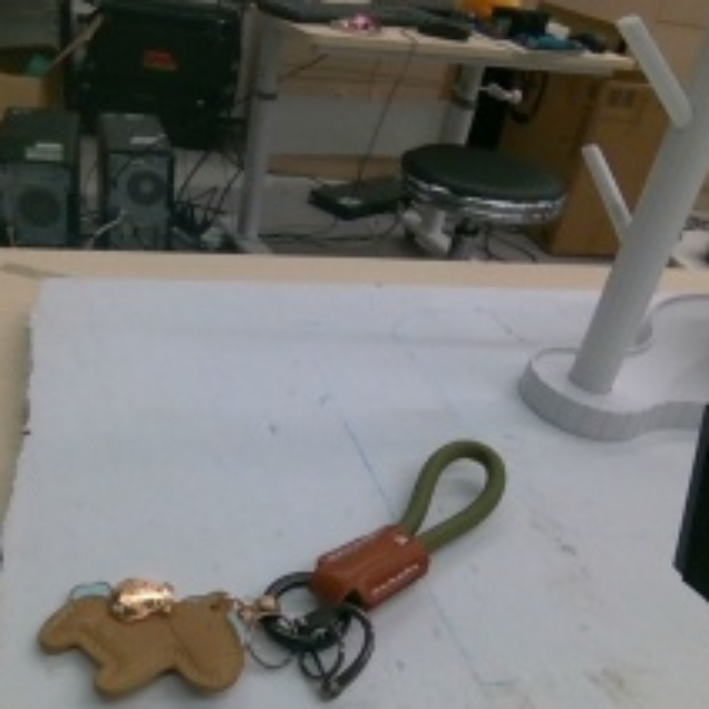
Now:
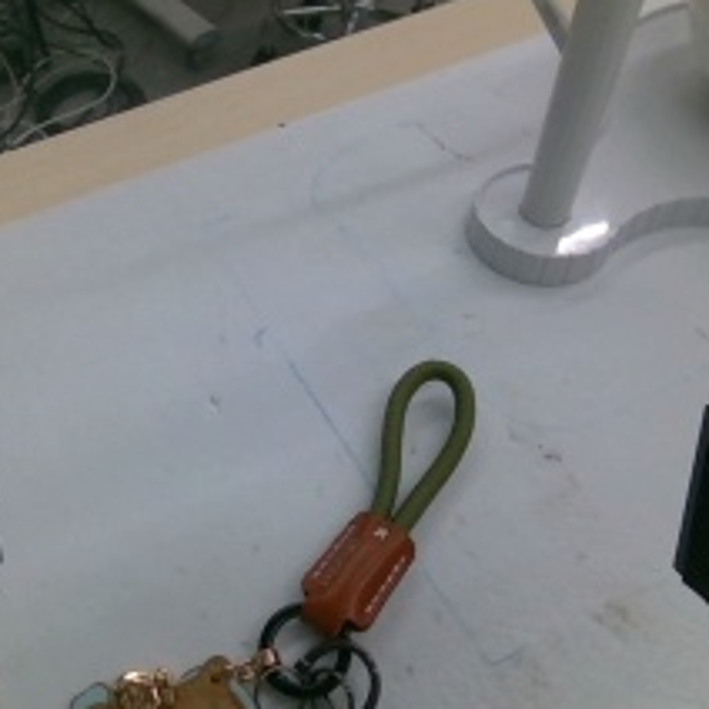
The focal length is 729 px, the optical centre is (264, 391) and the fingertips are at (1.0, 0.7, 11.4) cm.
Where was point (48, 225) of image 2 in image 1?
[169, 289]
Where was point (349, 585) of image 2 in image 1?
[361, 569]
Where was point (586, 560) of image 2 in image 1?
[589, 632]
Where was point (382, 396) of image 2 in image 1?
[421, 460]
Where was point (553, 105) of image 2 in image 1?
[598, 308]
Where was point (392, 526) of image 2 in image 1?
[413, 539]
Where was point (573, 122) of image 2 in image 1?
[614, 323]
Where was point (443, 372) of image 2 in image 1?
[480, 453]
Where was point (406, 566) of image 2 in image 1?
[417, 575]
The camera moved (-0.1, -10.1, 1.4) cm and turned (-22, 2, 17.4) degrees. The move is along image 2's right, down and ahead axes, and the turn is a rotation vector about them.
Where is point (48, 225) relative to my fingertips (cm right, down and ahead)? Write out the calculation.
In image 1: (169, 289)
Lens distortion: small
Corrected for the turn = (169, 289) rotated by (22, -2, -17.4) degrees = (52, 19)
Disparity in y = 19 - 225 = -206 px
Pixels from centre = 19 - 391 = -372 px
Depth = (focal length · move down - pixels from centre · move ahead) / disparity = (729 · (-10.1) - (-372) · 1.4) / (-206) = (-7362.9 - (-520.8)) / (-206) = -6842.1 / (-206) = 33.2 cm
Right of the camera = (x - centre x) · depth / focal length = (48 - 264) · 33.2 / 729 = -9.8 cm
Down from the camera = (y - centre y) · depth / focal length = (225 - 391) · 33.2 / 729 = -7.6 cm
From the fingertips = (right, down, depth) - fingertips = (-9.8, -7.6, 33.2) - (1.0, 0.7, 11.4) = (-10.8, -8.3, 21.8) cm
Between the fingers? no
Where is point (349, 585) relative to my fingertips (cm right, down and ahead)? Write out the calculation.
In image 1: (361, 569)
Lens distortion: small
Corrected for the turn = (361, 569) rotated by (22, -2, -17.4) degrees = (340, 256)
Disparity in y = 256 - 585 = -329 px
Pixels from centre = 256 - 391 = -135 px
Depth = (focal length · move down - pixels from centre · move ahead) / disparity = (729 · (-10.1) - (-135) · 1.4) / (-329) = (-7362.9 - (-189)) / (-329) = -7173.9 / (-329) = 21.8 cm
Right of the camera = (x - centre x) · depth / focal length = (349 - 264) · 21.8 / 729 = 2.5 cm
Down from the camera = (y - centre y) · depth / focal length = (585 - 391) · 21.8 / 729 = 5.8 cm
From the fingertips = (right, down, depth) - fingertips = (2.5, 5.8, 21.8) - (1.0, 0.7, 11.4) = (1.5, 5.1, 10.4) cm
Between the fingers? no
